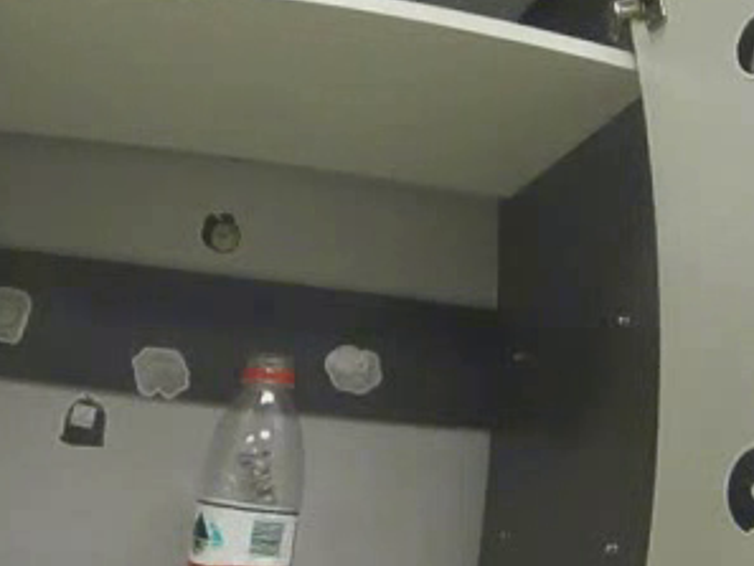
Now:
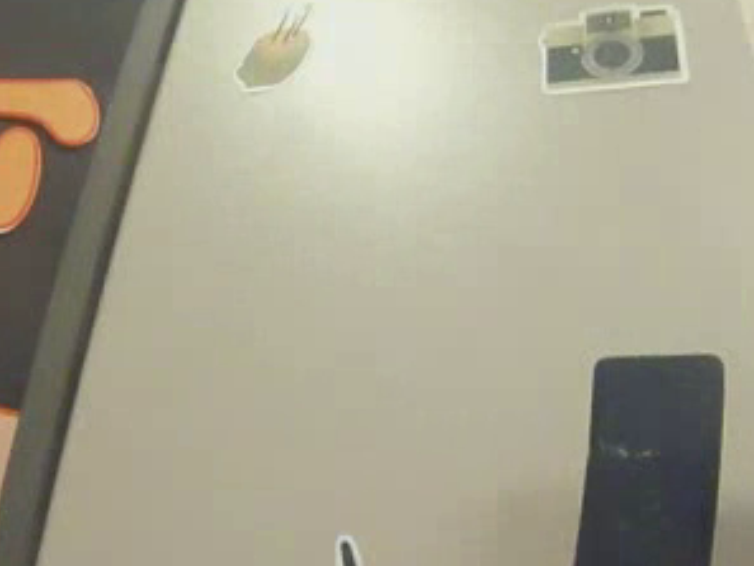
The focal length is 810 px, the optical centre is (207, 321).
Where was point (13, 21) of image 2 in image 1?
out of view
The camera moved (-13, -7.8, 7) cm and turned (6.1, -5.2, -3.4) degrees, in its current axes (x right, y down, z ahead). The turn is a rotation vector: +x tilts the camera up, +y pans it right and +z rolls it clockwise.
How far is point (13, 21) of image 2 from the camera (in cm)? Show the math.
Same point in image 1: out of view, so can't triangulate
Depth by eye ≈ 91.7 cm
